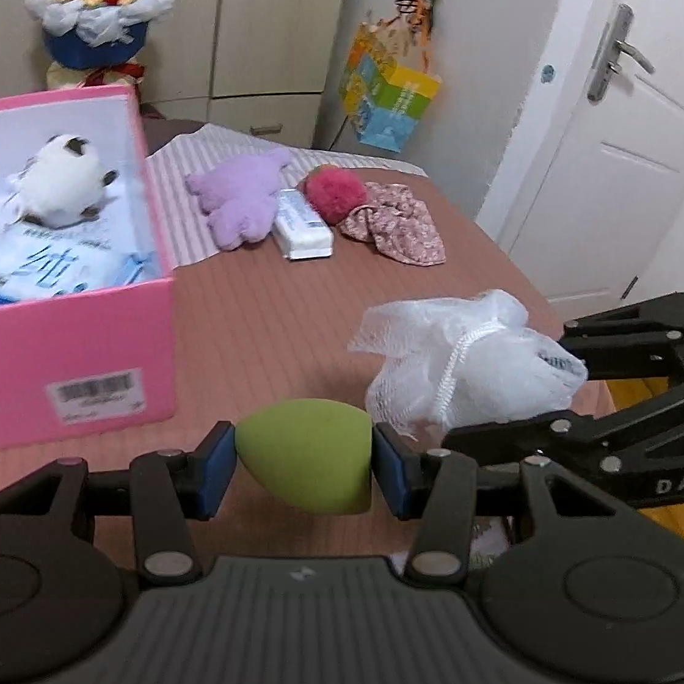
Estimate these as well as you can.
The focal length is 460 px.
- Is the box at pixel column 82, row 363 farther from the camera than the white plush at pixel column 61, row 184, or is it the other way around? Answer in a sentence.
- Comparing how far the box at pixel column 82, row 363 and the white plush at pixel column 61, row 184 are from the camera, the farther is the white plush.
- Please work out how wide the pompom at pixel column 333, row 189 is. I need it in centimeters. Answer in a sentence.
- Side to side, the width of the pompom at pixel column 333, row 189 is about 4.9 centimeters.
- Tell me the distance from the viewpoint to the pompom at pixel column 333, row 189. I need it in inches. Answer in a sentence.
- From the viewpoint of this photo, the pompom at pixel column 333, row 189 is 15.3 inches away.
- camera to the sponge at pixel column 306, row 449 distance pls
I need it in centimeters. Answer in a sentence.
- In camera coordinates, the sponge at pixel column 306, row 449 has a depth of 13.5 centimeters.
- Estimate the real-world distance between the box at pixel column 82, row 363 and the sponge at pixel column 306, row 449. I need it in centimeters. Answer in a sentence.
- As the crow flies, the box at pixel column 82, row 363 to the sponge at pixel column 306, row 449 is 11.8 centimeters.
